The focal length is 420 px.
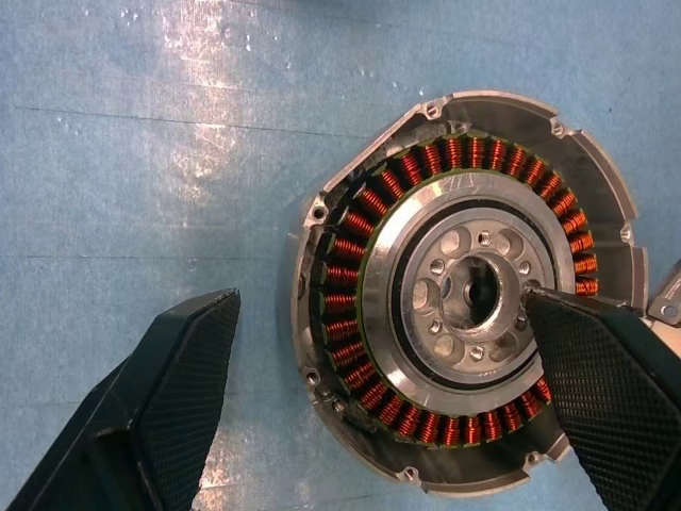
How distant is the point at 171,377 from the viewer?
0.07m

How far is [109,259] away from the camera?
0.10m

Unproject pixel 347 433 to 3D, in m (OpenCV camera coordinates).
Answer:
(0.003, 0.048, 0.112)

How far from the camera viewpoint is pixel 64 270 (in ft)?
0.33

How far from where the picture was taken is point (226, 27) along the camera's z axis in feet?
0.35

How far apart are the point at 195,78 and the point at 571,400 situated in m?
0.11

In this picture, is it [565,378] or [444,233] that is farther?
[444,233]

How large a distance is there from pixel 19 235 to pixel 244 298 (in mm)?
55

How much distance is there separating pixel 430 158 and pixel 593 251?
0.06m

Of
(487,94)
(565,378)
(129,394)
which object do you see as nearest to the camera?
(129,394)

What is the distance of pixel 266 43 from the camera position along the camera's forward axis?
0.11 m

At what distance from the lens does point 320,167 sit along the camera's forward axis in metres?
0.12

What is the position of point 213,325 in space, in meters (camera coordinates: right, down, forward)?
(-0.025, 0.014, 0.085)

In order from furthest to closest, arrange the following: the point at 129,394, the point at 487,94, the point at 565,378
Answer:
the point at 487,94 → the point at 565,378 → the point at 129,394

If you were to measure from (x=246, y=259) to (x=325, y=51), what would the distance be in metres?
0.06

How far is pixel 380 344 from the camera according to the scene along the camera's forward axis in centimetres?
10.1

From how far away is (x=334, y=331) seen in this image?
0.10 meters

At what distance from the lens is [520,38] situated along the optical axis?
0.14 m

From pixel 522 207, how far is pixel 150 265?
9.9cm

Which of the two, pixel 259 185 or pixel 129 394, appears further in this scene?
pixel 259 185

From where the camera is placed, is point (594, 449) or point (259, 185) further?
point (259, 185)

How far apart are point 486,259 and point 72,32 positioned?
0.380 ft

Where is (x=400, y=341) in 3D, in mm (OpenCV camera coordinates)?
(16, 21, 101)
